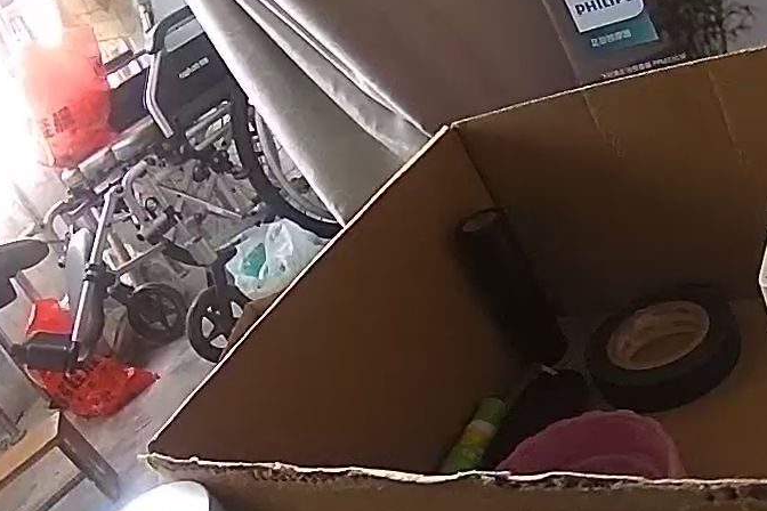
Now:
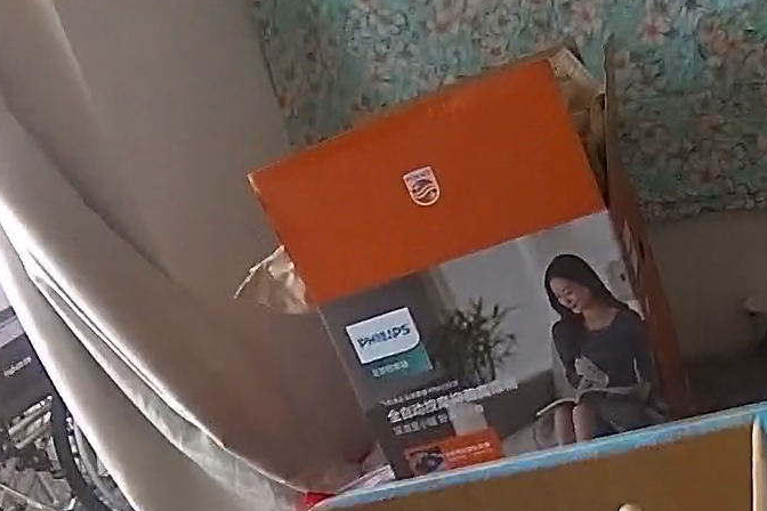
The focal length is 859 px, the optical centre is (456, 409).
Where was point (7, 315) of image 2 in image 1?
[180, 16]
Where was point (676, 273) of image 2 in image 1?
out of view
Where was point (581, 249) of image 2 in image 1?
out of view
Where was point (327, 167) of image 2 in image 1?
out of view
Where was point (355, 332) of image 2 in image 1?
out of view
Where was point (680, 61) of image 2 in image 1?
out of view
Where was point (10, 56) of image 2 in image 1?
out of view
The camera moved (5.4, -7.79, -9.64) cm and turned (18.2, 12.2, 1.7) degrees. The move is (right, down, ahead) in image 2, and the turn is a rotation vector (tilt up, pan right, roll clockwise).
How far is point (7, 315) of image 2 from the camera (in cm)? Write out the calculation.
In image 1: (180, 16)
Lens distortion: too large to triangulate
Estimated depth ≈ 174.9 cm
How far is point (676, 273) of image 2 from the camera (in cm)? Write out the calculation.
In image 1: out of view, so can't triangulate
Estimated depth ≈ 174.6 cm
